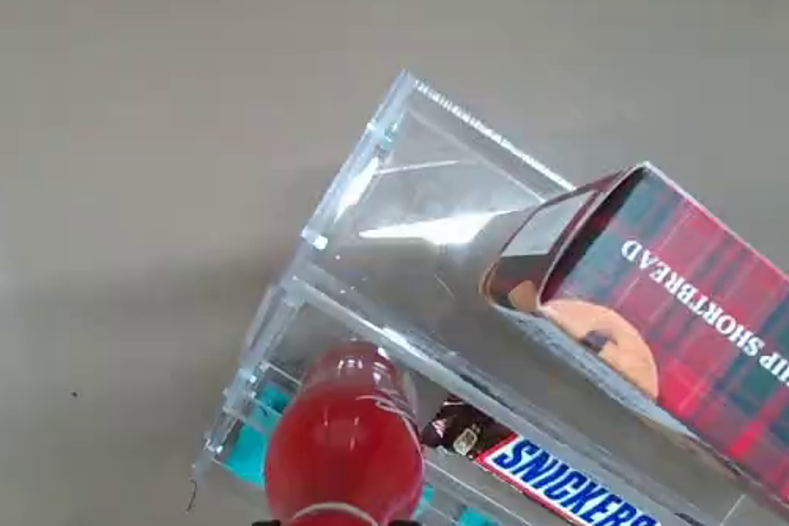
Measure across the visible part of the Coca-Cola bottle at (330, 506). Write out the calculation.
Real span ≈ 4.0 cm
Edge pixels: (267, 503), (412, 510)
Span in the image = √((412 − 267)² + (510 − 503)²) = 145 px
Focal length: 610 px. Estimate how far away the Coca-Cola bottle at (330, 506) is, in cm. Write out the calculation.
Depth = focal length × real span / span in the image = 610 × 4.0 / 145 = 16.8 cm
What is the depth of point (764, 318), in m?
0.14
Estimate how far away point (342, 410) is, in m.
0.18
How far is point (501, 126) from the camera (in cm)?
35.2
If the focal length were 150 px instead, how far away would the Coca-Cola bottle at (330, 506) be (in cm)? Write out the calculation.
Depth = focal length × real span / span in the image = 150 × 4.0 / 145 = 4.1 cm
